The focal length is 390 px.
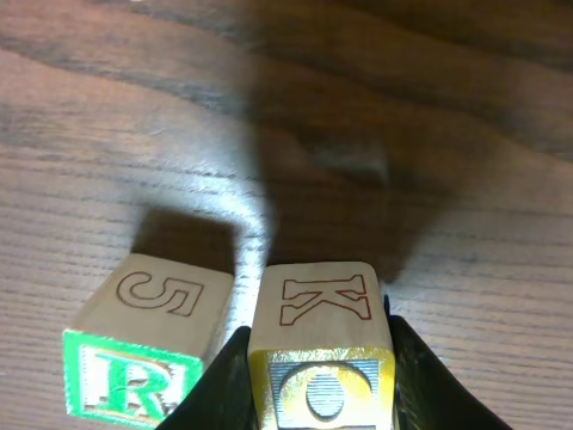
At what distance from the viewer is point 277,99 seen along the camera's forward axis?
0.283 ft

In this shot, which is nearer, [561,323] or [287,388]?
[287,388]

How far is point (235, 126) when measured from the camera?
0.090 m

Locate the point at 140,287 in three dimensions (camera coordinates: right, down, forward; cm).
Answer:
(-3.6, 1.8, 9.9)

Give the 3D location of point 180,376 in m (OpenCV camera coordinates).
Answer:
(-0.023, 0.035, 0.086)

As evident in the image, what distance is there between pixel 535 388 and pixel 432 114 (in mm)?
94

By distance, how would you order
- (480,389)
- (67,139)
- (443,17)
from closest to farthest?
(443,17)
(67,139)
(480,389)

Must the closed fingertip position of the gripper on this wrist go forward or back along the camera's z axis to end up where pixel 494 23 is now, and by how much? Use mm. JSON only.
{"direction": "back", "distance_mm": 20}

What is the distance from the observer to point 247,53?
83 millimetres

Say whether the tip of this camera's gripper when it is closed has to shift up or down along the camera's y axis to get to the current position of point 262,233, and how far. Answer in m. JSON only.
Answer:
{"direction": "up", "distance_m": 0.030}

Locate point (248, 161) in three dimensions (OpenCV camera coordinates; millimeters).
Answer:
(-9, -13, 93)

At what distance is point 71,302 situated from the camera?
11.9 centimetres

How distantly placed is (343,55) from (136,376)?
0.273 feet

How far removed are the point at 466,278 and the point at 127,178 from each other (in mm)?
91

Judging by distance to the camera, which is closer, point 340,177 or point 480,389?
point 340,177

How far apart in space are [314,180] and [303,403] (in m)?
0.050

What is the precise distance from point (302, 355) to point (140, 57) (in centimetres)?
7.2

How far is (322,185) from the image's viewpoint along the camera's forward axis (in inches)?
3.70

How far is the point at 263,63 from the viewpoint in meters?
0.083

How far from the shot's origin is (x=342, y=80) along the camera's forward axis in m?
0.083

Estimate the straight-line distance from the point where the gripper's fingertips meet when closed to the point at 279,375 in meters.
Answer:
0.016

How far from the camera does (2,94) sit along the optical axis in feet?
0.305

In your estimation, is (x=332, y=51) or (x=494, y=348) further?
(x=494, y=348)

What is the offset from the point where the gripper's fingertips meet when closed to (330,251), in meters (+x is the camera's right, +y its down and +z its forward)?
(0.006, -0.025, 0.007)

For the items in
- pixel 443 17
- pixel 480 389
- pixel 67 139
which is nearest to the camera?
pixel 443 17

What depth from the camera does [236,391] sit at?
2.83 inches

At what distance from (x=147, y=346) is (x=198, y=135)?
0.158 ft
